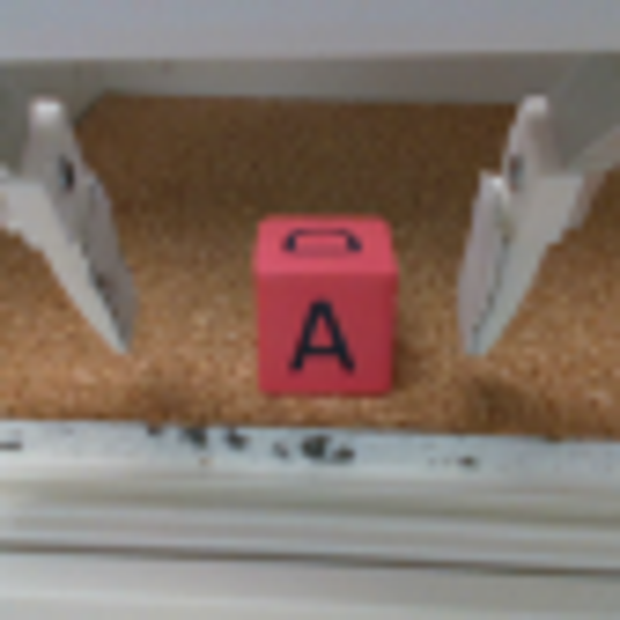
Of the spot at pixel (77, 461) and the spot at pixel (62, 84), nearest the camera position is the spot at pixel (77, 461).
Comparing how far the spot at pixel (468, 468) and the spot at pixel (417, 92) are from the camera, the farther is the spot at pixel (417, 92).
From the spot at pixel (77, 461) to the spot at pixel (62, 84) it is 23.8 cm.
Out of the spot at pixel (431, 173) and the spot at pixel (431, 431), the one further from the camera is the spot at pixel (431, 173).
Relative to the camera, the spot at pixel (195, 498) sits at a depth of 17.7 cm.
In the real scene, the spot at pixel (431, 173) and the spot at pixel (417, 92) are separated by 10.0 cm, point to point.
